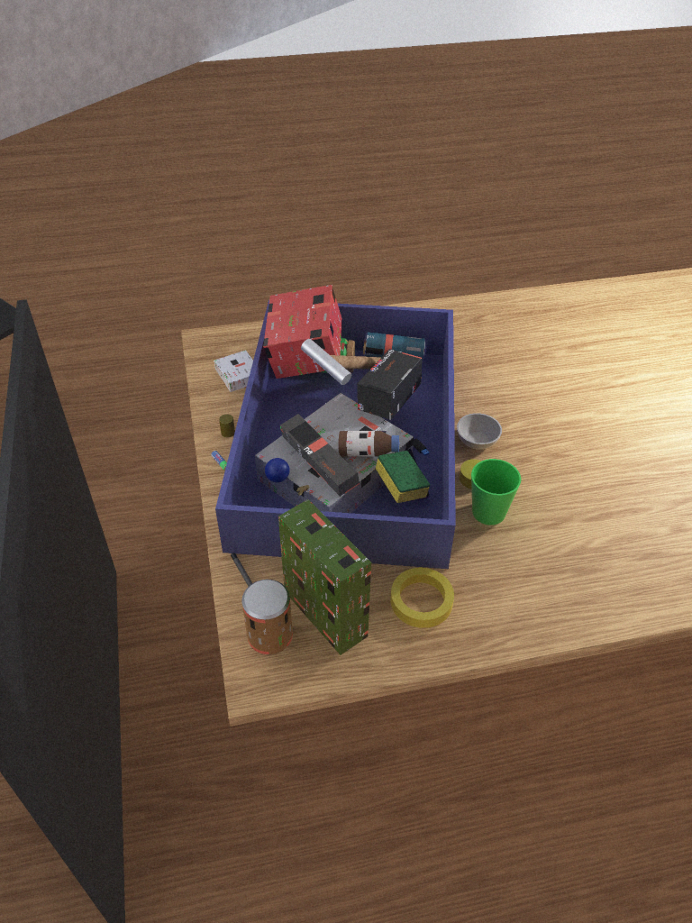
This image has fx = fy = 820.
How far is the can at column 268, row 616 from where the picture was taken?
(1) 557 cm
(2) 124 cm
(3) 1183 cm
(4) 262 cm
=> (2)
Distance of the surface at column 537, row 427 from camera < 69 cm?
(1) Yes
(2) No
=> (2)
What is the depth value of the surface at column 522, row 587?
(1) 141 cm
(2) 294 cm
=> (1)
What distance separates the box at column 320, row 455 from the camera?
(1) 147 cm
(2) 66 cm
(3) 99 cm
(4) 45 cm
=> (1)
